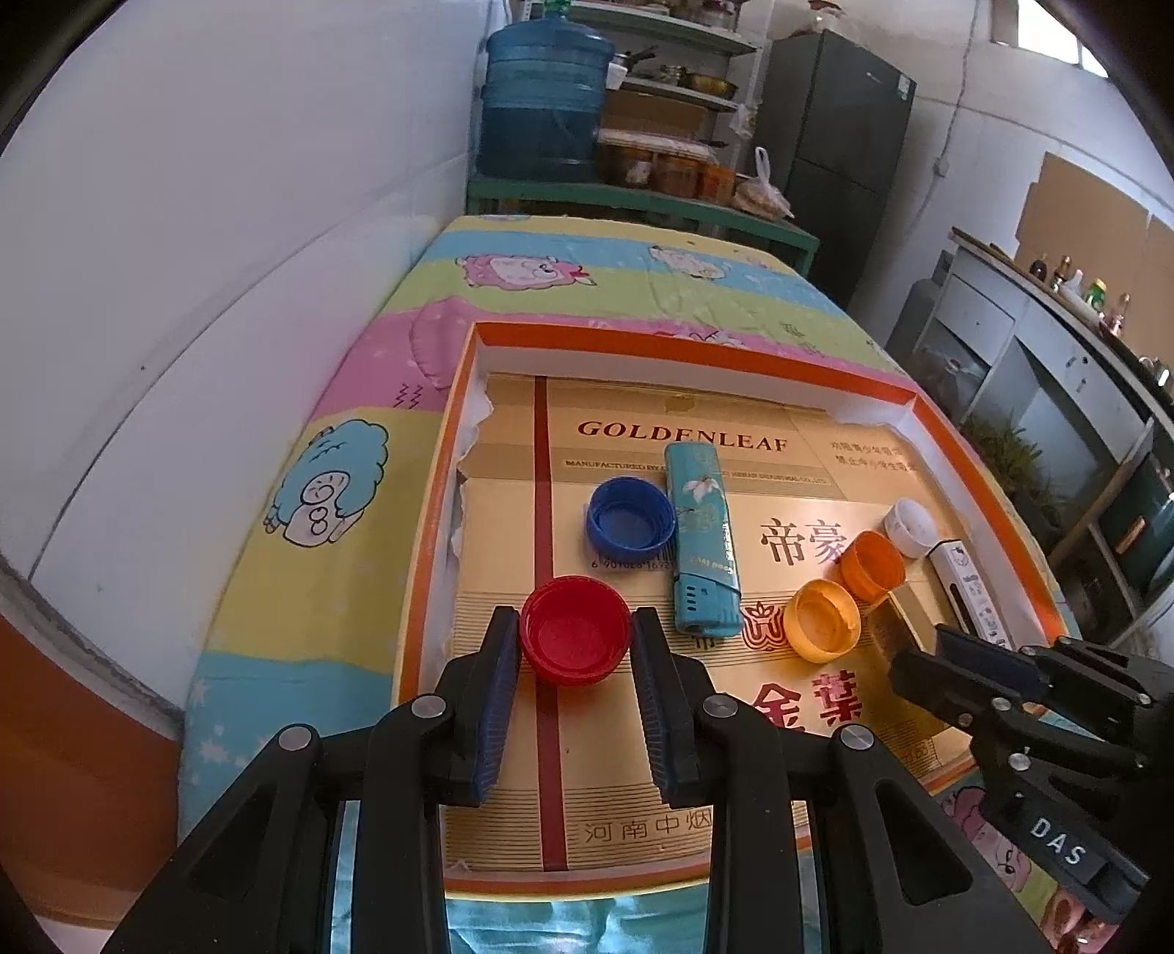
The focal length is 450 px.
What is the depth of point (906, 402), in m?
0.258
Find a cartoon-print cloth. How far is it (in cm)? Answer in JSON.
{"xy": [588, 272], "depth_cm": 38.4}
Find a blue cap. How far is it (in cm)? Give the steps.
Position in the image: (629, 516)
Opposite edges: (586, 508), (672, 536)
Apparent size = √((672 - 586)² + (536 - 508)²) = 90 px
True size ≈ 3.2 cm
Distance = focal length × true size / apparent size = 450 × 3.2 / 90 = 16.0 cm
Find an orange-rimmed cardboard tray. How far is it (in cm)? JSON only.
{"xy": [682, 350], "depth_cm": 23.4}
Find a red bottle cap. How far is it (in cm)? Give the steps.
Position in the image: (577, 639)
Opposite edges: (575, 575), (575, 687)
Apparent size = 687 - 575 = 112 px
True size ≈ 3.1 cm
Distance = focal length × true size / apparent size = 450 × 3.1 / 112 = 12.5 cm
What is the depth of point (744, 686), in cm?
13.6
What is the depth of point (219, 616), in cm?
12.2
